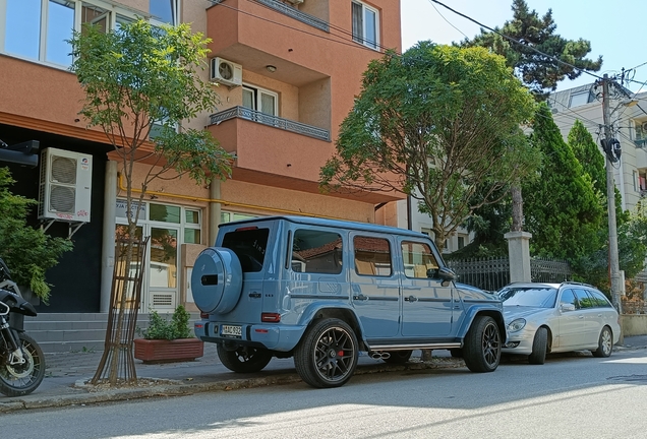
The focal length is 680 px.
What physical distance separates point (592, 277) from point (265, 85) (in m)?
11.7

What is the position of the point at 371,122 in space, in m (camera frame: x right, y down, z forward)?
(1.02, -2.06, 14.52)

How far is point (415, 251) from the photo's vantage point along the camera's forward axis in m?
10.5

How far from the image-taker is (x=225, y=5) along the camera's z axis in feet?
57.1

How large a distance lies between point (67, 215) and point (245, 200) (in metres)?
5.29

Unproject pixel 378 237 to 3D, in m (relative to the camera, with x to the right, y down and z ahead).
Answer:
(0.81, 0.26, 10.02)

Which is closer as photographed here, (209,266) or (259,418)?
(259,418)

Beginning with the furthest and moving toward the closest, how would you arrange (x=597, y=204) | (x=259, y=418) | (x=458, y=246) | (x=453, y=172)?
(x=458, y=246) > (x=597, y=204) > (x=453, y=172) > (x=259, y=418)

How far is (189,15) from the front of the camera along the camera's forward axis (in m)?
17.7

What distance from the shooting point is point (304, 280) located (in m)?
8.98

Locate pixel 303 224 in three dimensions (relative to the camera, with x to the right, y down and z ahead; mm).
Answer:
(-266, 61, 9180)

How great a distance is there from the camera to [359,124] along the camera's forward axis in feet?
47.8

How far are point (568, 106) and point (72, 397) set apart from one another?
139 ft

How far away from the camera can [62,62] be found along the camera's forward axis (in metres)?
14.3

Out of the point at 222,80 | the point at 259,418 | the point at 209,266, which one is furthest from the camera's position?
the point at 222,80

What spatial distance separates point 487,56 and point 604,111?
849 centimetres

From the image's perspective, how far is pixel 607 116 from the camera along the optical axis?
67.4 feet

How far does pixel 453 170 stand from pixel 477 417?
8.41m

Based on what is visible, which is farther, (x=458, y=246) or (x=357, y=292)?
(x=458, y=246)

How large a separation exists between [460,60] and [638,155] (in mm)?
30701

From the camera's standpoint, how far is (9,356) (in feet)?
25.8

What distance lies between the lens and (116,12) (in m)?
15.6

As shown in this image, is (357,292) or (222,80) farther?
(222,80)
